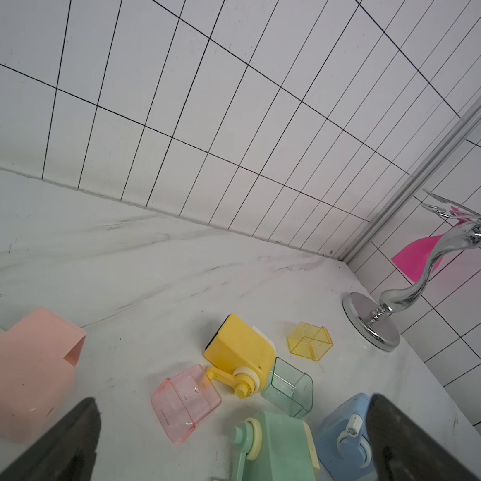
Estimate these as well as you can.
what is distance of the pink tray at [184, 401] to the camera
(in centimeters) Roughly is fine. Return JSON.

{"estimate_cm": 28}

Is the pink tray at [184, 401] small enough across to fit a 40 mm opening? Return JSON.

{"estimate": false}

